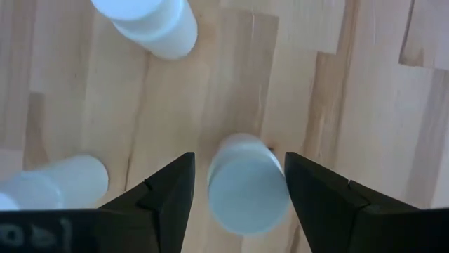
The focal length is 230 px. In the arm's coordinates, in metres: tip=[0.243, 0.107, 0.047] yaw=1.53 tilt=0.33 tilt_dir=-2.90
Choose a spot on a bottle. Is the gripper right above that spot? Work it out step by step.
Bottle: pixel (247, 185)
Where the gripper would land: (244, 164)
Error right in the image ≈ 0.001 m
Error up in the image ≈ -0.007 m
Image right, in the arm's axes = (cos(yaw), sin(yaw)) = (cos(1.53), sin(1.53)) = (0.041, 0.999)
Image up, in the arm's axes = (-sin(yaw), cos(yaw)) = (-0.999, 0.041)
Move = error right × image right + error up × image up = 0.001 × (0.041, 0.999) + (-0.007) × (-0.999, 0.041) = (0.007, 0.001) m
Goal = tip + move = (0.243, 0.107) + (0.007, 0.001) = (0.250, 0.108) m
Distance to move = √(0.007² + 0.001²) = 0.007 m
Lined up (within 0.02 m)? 0.007 < 0.02, so yes
